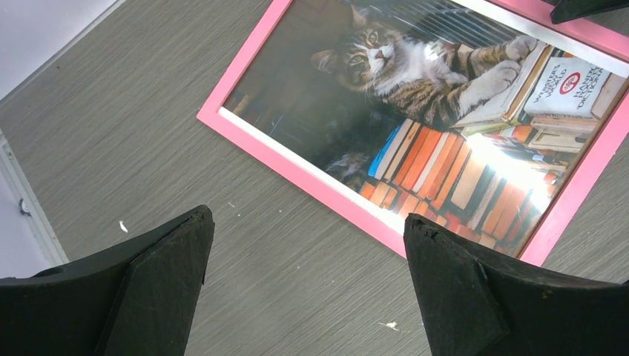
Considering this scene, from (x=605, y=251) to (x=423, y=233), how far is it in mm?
356

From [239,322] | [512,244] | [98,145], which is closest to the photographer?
[512,244]

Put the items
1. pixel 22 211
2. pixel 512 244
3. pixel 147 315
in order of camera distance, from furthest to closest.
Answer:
pixel 22 211
pixel 512 244
pixel 147 315

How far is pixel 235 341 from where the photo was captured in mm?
398

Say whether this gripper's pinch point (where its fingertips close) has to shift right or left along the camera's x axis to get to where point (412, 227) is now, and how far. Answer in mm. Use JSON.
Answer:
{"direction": "right", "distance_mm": 44}

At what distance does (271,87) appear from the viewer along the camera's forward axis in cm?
43.1

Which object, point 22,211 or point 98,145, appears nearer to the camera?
point 98,145

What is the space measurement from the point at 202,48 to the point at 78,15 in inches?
8.67

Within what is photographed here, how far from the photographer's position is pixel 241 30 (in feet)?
1.49

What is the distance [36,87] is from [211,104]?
30.8 cm

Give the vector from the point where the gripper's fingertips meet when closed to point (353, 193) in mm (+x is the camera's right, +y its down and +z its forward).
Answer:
(51, 0, 242)

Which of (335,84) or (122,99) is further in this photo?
(122,99)

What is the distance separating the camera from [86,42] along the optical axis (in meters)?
0.50

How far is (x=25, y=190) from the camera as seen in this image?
485 millimetres

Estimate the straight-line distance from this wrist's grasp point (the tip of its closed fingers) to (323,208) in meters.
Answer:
0.25

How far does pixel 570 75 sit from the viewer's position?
36.2 centimetres

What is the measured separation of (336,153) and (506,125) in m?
0.20

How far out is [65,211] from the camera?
0.47 meters

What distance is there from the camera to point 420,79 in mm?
391

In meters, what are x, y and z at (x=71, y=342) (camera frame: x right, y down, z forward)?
(-0.050, 0.034, 0.065)

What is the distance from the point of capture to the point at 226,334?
401 millimetres

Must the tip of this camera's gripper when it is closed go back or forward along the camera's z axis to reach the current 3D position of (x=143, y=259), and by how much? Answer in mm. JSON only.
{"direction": "back", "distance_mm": 60}

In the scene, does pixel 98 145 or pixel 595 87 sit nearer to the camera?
pixel 595 87

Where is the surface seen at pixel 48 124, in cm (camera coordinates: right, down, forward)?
(-41.2, -8.3, 49.1)

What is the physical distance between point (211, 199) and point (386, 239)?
0.23 m

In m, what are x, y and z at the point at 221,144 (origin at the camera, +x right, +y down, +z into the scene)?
(-0.127, -0.045, 0.435)

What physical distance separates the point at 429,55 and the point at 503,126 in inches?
4.79
